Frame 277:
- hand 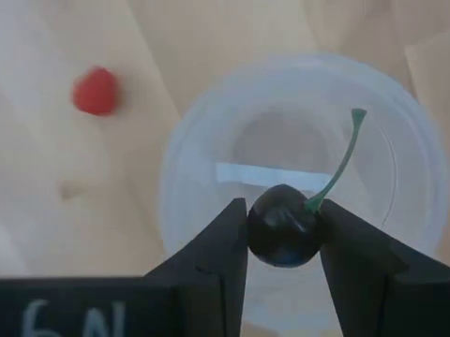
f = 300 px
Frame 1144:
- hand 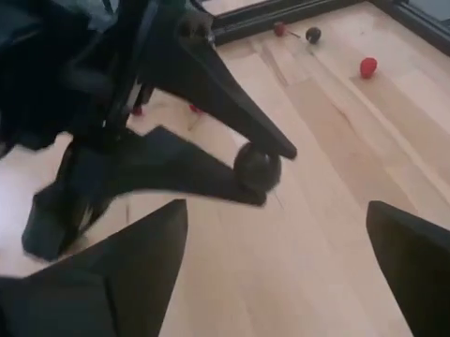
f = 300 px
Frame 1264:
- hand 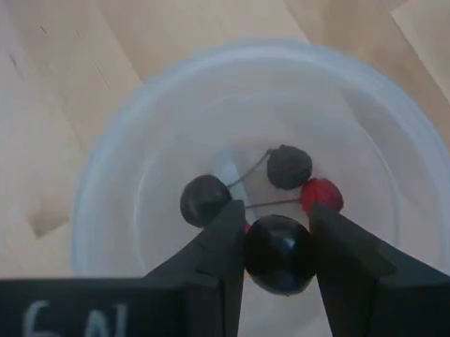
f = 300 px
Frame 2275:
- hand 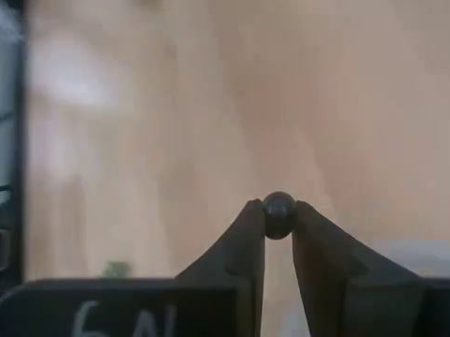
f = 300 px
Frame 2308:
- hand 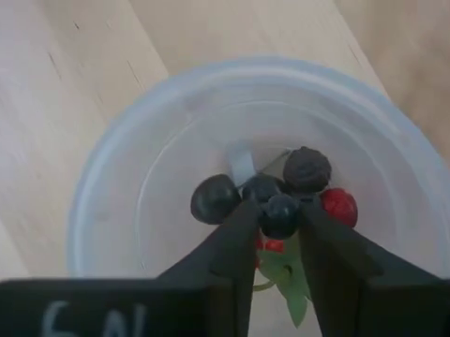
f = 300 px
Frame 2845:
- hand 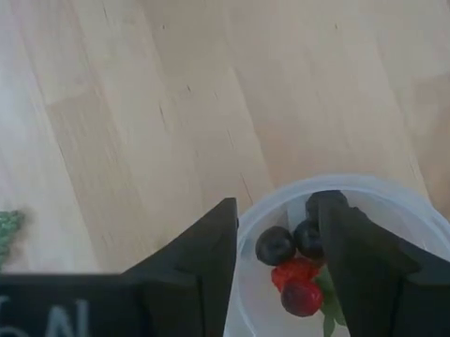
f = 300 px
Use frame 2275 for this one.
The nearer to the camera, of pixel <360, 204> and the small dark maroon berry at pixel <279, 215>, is the small dark maroon berry at pixel <279, 215>.
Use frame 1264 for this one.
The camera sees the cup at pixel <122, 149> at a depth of 0.171 metres.
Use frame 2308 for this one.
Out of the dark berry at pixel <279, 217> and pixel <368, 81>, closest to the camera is the dark berry at pixel <279, 217>.
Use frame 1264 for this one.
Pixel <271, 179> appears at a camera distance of 0.155 metres.
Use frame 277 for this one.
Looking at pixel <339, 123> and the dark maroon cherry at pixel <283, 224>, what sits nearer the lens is the dark maroon cherry at pixel <283, 224>.
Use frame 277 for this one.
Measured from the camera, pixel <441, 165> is 0.182 metres away.
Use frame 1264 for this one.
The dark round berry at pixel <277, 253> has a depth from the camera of 0.087 metres.
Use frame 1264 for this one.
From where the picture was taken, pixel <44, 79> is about 0.183 metres away.
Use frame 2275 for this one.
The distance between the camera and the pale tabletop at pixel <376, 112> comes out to 0.205 metres.
